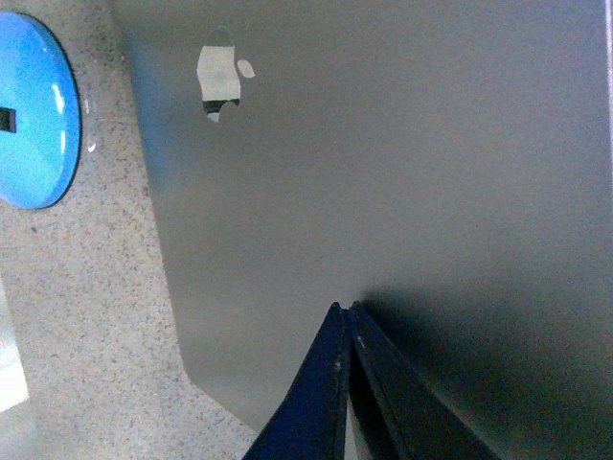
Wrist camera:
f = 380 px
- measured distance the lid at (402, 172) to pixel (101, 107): 23.1 cm.
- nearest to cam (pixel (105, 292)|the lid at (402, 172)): The lid at (402, 172).
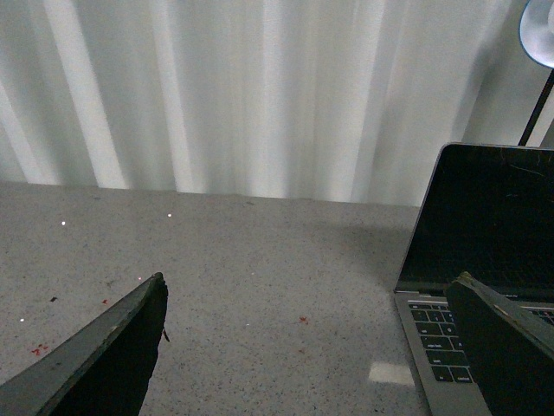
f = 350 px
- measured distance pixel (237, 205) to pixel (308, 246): 16.3 cm.
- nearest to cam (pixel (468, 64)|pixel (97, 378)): Pixel (97, 378).
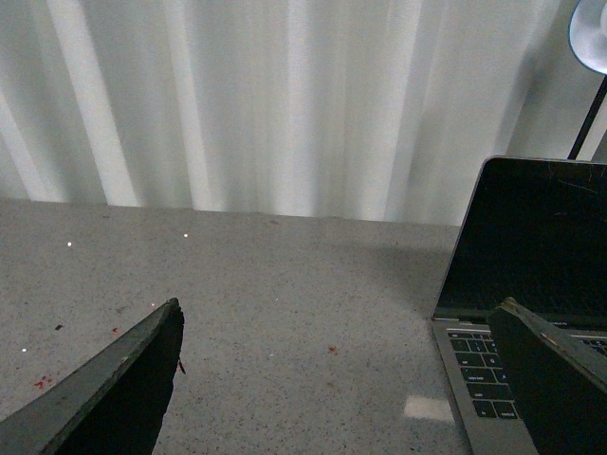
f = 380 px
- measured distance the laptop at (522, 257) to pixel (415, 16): 31.8 cm.
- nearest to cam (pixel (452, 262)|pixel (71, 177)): Pixel (452, 262).
